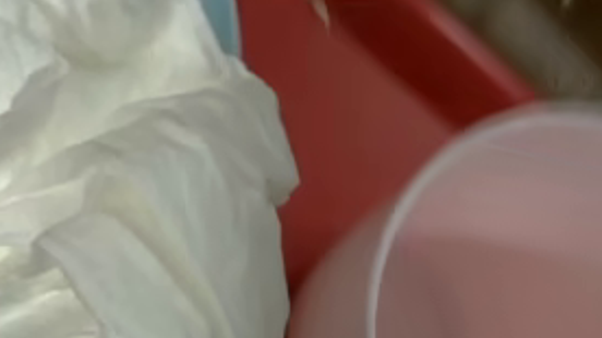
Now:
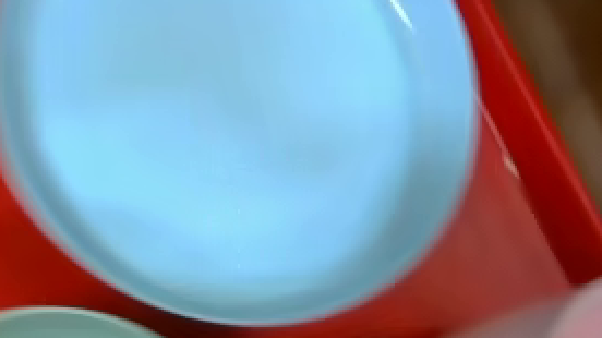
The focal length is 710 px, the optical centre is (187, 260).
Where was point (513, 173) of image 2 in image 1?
[324, 14]
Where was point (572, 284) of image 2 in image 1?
[460, 132]
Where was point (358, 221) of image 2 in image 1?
hidden
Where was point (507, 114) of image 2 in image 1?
out of view
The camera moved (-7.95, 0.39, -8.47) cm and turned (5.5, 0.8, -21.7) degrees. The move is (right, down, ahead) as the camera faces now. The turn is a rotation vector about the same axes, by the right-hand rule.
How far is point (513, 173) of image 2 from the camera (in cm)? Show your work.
Match in image 1: (324, 14)
Lens distortion: small
With the camera's turn undone = (324, 14) rotated by (-5.5, -0.8, 21.7) degrees = (377, 151)
Disparity in x = 377 - 513 = -136 px
Pixels from centre = 377 - 187 = 190 px
Depth = (focal length × move right - pixels from centre × move ahead) / disparity = (710 × (-7.95) - 190 × (-8.47)) / (-136) = (-5644.5 - (-1609.3)) / (-136) = -4035.2 / (-136) = 29.7 cm
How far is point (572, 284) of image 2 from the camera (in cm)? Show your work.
Match in image 1: (460, 132)
Lens distortion: small
With the camera's turn undone = (460, 132) rotated by (-5.5, -0.8, 21.7) degrees = (462, 307)
Disparity in x = 462 - 572 = -110 px
Pixels from centre = 462 - 187 = 275 px
Depth = (focal length × move right - pixels from centre × move ahead) / disparity = (710 × (-7.95) - 275 × (-8.47)) / (-110) = (-5644.5 - (-2329.25)) / (-110) = -3315.25 / (-110) = 30.1 cm
